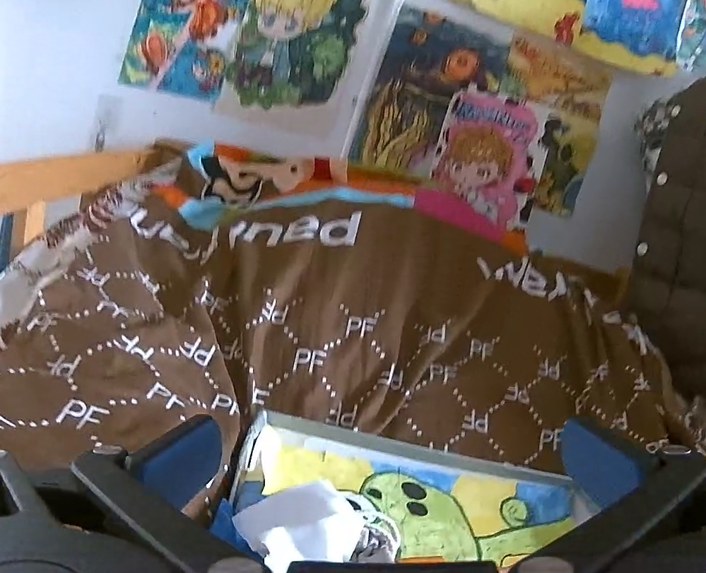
> Figure out whether the shallow box at (273, 427) or the spot at (601, 533) is nearer the camera.
the spot at (601, 533)
> Locate a brown quilt and estimate the distance from the camera (inches).
(357, 328), 24.0 inches
> From the camera, how far is the spot at (59, 147)?
43.7 inches
> Can you see a white crumpled cloth? (Y/N)
Y
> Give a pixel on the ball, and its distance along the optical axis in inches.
not in view
